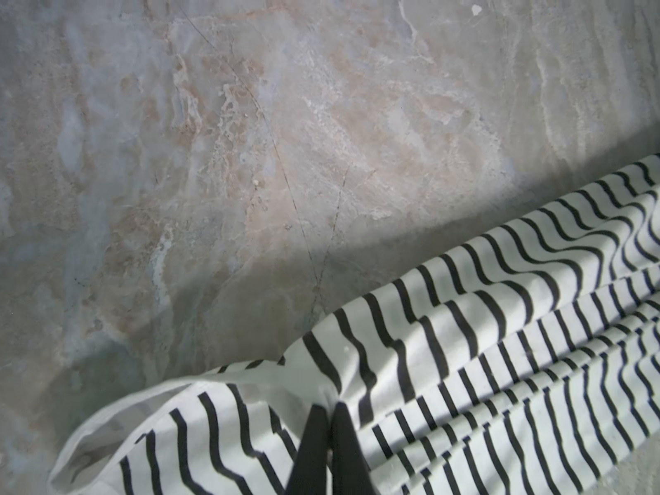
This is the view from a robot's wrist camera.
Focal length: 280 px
distance camera to the point at x=162, y=350:
6.5 inches
the point at x=491, y=73 z distance from camera:
8.4 inches
the point at x=375, y=187 distance from lens:
7.6 inches
the point at x=518, y=55 depth (from camera):
8.6 inches
camera depth of the point at x=425, y=170:
7.9 inches
